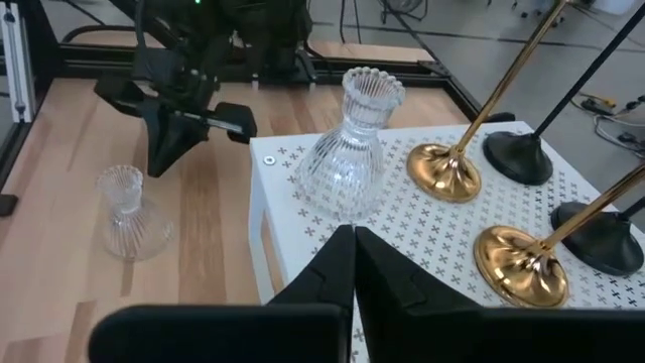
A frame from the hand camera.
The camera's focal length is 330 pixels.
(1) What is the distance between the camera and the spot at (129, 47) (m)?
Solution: 0.565 m
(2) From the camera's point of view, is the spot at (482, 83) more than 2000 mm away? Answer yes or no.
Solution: Yes
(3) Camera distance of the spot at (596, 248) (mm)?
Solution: 247 mm
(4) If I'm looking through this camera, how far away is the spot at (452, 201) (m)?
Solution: 0.267 m
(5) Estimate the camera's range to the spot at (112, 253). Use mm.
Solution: 342 mm
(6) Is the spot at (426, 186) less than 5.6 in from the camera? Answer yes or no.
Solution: No
